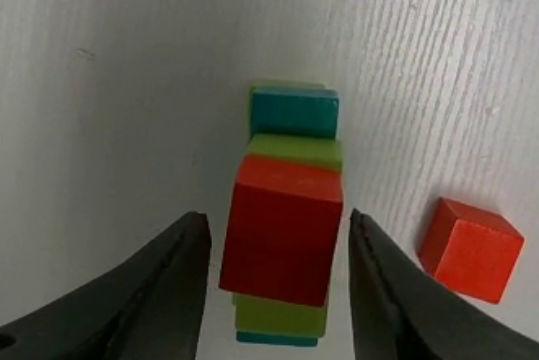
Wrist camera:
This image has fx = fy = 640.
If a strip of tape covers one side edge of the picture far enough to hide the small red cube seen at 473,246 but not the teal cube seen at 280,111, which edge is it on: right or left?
Right
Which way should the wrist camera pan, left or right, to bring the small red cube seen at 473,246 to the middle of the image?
Right
